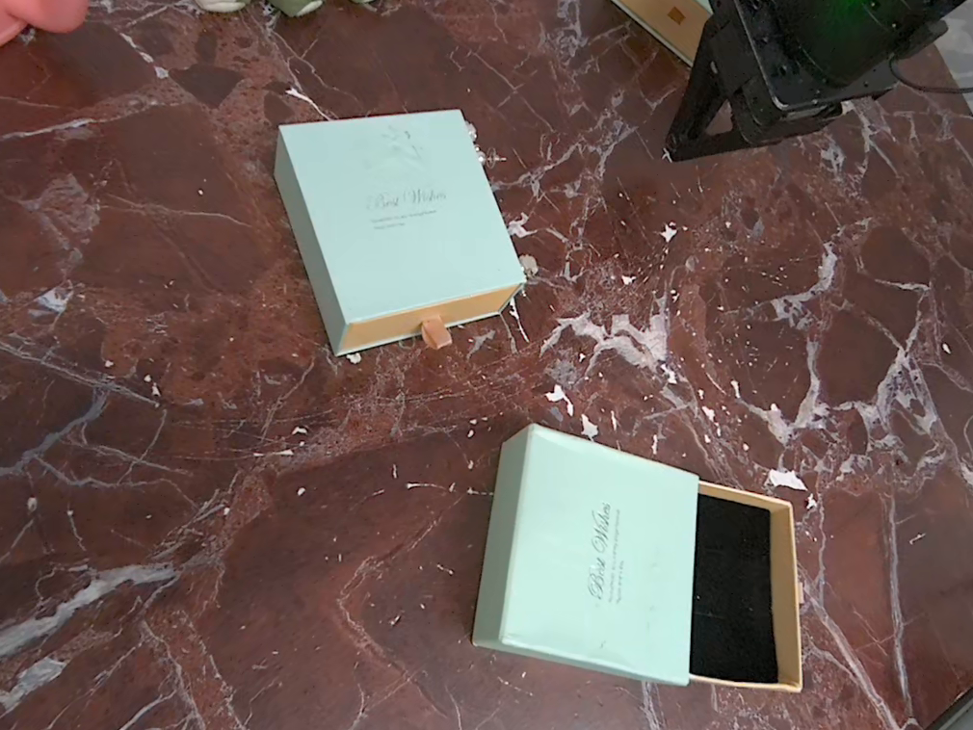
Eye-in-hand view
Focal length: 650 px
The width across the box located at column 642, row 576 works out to 9.3 centimeters.
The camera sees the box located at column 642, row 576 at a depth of 29.2 centimeters.
